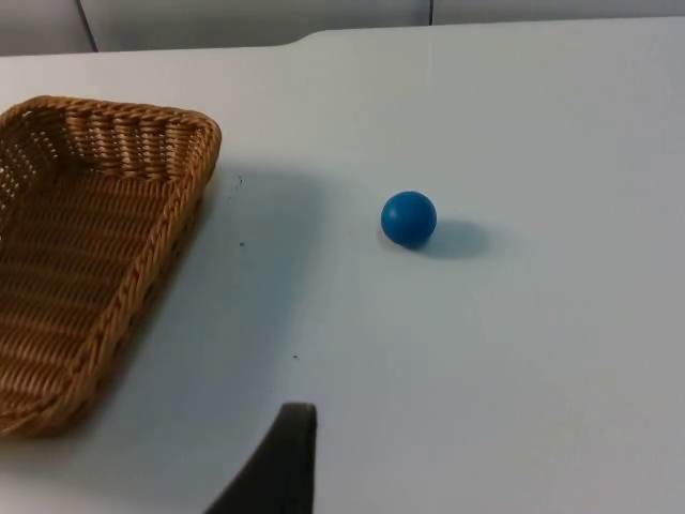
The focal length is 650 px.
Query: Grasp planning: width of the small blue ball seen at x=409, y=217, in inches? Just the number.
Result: 1.7
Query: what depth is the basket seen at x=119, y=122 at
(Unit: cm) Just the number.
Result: 55.7
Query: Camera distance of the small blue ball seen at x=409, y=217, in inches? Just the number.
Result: 20.0
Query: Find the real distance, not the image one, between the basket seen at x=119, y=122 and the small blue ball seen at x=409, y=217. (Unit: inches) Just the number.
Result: 10.3
